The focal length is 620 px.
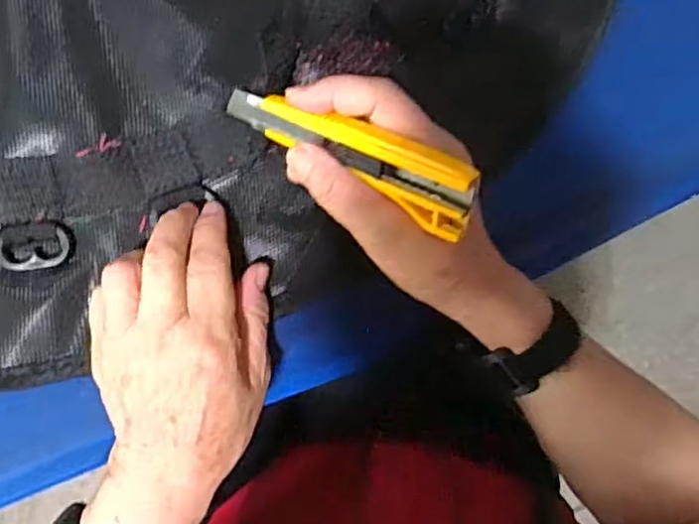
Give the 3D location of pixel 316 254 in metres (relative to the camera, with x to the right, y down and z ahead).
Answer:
(-0.024, -0.005, 0.446)

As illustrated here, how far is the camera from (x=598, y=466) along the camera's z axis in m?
0.384

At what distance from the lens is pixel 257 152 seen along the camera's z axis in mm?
369

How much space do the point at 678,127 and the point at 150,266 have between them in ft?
1.454

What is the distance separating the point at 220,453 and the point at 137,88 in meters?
0.212

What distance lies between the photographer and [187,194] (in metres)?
0.368

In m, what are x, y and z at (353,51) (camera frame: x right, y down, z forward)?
(0.003, -0.131, 0.385)

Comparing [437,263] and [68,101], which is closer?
[437,263]

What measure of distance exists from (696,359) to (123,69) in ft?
4.133

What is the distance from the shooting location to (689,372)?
1278 millimetres

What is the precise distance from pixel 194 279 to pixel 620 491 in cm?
28.5

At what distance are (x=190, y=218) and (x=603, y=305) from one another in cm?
102.5

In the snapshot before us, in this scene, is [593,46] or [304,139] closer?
[304,139]

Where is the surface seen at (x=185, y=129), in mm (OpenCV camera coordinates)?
(-97, -78, 367)

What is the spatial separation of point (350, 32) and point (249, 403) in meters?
0.232

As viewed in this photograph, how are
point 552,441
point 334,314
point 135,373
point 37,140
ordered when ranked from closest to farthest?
point 135,373, point 37,140, point 552,441, point 334,314

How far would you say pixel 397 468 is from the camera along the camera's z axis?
45.3 cm

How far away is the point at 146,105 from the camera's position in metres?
0.362

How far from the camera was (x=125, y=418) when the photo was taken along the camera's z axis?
1.058 feet

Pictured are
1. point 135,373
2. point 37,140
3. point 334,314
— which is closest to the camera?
point 135,373

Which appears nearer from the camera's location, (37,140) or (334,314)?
(37,140)

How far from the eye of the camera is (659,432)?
358 millimetres

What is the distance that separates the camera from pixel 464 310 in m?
0.342
